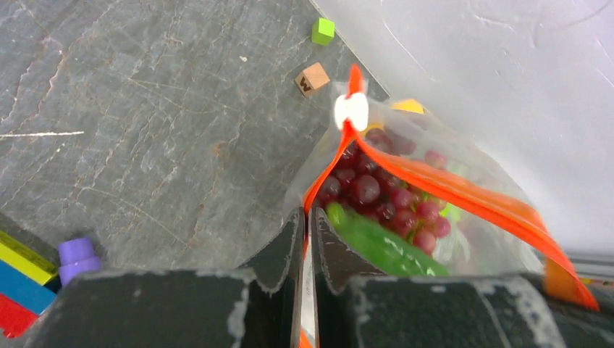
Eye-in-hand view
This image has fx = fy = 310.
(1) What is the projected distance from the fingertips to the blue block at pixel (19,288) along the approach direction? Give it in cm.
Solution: 1.2 cm or so.
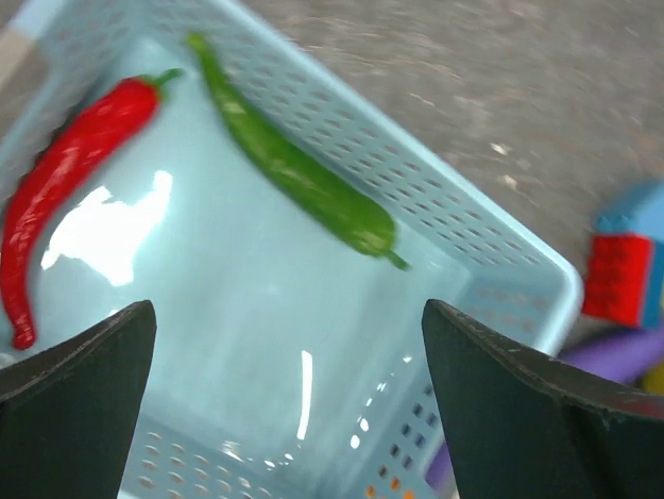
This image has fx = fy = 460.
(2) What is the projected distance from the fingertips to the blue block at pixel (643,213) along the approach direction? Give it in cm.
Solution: 14.7 cm or so.
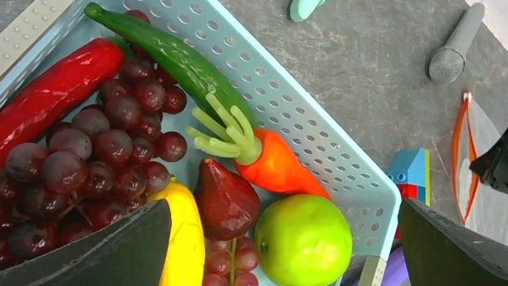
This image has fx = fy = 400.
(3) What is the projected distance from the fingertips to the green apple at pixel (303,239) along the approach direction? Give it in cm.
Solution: 5.9 cm or so.
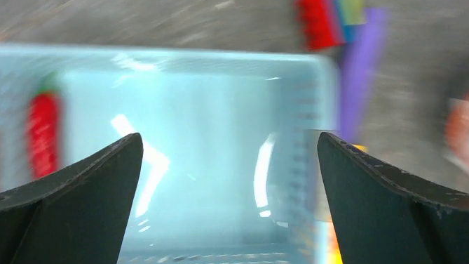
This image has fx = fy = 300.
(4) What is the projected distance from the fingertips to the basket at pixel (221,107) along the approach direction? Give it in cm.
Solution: 12.8 cm or so.
